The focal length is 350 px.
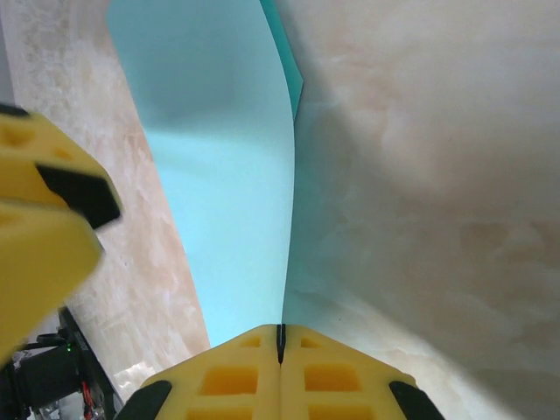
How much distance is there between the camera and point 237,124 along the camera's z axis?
135 mm

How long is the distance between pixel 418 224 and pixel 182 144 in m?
0.122

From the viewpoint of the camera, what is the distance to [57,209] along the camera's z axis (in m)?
0.073

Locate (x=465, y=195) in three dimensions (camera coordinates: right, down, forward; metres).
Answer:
(0.043, -0.004, 0.080)

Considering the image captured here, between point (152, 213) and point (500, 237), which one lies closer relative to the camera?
point (500, 237)

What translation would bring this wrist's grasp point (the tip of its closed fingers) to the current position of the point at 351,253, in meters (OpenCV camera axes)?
(0.022, -0.023, 0.014)

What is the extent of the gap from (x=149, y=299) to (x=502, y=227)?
0.752ft

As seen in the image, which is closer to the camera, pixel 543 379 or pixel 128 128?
pixel 543 379

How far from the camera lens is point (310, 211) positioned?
0.383ft

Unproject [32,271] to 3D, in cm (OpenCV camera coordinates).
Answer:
(-4.9, 1.2, 6.8)

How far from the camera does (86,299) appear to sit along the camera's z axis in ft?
1.305

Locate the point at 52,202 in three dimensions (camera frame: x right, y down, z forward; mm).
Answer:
(-58, -3, 87)

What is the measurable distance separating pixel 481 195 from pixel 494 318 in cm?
2.9

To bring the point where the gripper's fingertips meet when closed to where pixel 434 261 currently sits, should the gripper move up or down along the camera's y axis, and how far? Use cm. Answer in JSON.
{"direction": "up", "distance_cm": 2.3}

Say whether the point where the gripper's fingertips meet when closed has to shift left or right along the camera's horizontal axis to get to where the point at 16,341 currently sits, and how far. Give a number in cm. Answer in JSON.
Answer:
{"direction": "left", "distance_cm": 5.5}

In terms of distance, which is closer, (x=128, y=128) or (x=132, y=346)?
(x=128, y=128)

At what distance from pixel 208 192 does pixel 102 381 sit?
349 millimetres

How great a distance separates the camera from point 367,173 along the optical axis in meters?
0.098

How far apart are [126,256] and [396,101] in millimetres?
239

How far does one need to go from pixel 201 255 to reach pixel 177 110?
0.237ft

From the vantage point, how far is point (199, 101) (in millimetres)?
151

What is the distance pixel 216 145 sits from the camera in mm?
148

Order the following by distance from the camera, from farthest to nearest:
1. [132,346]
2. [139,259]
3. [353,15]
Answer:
[132,346]
[139,259]
[353,15]

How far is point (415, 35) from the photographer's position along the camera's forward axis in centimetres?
8.2

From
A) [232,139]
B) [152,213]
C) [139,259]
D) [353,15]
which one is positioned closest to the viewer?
[353,15]

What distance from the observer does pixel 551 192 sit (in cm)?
6.8

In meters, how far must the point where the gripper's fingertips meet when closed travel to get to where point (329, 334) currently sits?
0.032
